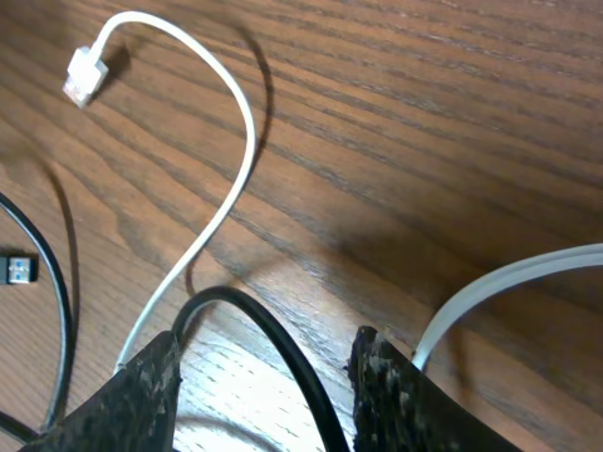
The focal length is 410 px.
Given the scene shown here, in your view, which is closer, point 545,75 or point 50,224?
point 545,75

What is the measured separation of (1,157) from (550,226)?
23.7 centimetres

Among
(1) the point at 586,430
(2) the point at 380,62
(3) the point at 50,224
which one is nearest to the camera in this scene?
(1) the point at 586,430

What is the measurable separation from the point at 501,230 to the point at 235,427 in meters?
0.111

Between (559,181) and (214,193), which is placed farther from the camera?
(214,193)

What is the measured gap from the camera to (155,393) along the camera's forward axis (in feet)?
0.240

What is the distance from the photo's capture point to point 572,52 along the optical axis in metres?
0.123

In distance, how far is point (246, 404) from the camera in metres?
0.145

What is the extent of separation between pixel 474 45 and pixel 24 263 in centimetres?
20.5

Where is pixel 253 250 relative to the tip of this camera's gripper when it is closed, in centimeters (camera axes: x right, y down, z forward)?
(-0.7, -2.5, 5.4)

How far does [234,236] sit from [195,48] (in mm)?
79

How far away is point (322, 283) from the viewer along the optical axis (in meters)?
0.140

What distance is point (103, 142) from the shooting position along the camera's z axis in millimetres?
173

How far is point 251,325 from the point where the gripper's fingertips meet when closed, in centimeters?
5.3

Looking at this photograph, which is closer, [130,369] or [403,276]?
[130,369]

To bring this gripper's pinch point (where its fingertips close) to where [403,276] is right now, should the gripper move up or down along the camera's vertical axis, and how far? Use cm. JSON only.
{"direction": "up", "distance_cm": 1.8}

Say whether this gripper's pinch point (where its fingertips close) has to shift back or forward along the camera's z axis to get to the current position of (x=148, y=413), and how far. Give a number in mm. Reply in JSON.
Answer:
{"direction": "back", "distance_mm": 25}

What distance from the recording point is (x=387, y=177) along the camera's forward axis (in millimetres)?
136

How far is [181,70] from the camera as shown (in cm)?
16.2

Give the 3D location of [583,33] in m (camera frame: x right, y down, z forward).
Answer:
(0.078, -0.054, 0.122)

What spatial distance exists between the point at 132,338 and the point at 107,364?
18 millimetres

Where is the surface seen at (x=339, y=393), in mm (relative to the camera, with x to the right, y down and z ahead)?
(12, 55, 136)

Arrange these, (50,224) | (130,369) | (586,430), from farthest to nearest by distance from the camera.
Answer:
1. (50,224)
2. (586,430)
3. (130,369)

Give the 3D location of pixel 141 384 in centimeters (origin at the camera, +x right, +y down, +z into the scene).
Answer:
(-2.7, 2.7, 6.7)

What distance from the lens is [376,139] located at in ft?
0.451

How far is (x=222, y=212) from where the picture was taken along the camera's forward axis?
152mm

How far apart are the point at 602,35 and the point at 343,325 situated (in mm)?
111
